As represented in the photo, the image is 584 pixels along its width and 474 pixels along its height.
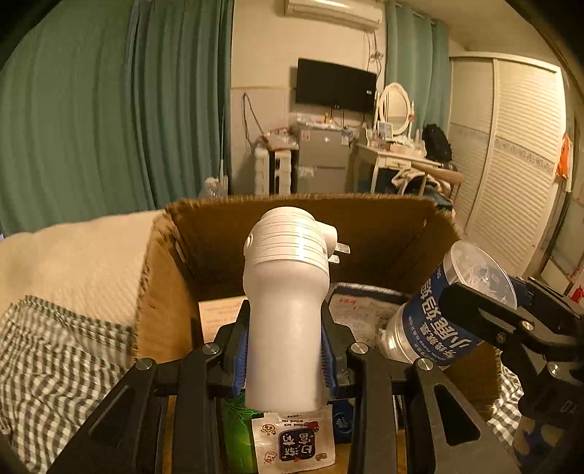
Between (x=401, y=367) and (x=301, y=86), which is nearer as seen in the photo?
(x=401, y=367)

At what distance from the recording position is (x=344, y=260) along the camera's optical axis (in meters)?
0.24

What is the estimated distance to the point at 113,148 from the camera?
122.8 cm

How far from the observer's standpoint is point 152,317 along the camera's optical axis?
0.11m

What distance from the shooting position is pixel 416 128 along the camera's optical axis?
1645 mm

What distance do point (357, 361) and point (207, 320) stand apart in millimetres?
151

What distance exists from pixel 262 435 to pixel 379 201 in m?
0.22

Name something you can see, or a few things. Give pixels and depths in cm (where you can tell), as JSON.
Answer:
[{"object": "white sachet", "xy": [294, 441], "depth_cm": 11.9}, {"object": "open cardboard box", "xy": [364, 218], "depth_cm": 20.1}, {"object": "checked cloth", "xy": [54, 364]}]

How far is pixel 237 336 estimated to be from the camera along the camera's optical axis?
82mm

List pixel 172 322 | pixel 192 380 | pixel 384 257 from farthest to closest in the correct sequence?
pixel 384 257
pixel 172 322
pixel 192 380

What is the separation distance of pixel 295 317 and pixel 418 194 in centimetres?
143.9

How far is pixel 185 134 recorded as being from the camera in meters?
1.64

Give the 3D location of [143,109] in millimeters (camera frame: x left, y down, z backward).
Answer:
(1221, -1224, -1386)

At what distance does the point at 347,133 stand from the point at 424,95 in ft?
3.62

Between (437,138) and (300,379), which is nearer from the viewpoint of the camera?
(300,379)

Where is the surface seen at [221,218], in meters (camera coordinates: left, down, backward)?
(0.049, -0.025, -0.173)

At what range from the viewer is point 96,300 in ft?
0.73

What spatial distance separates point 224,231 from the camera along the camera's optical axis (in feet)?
0.60
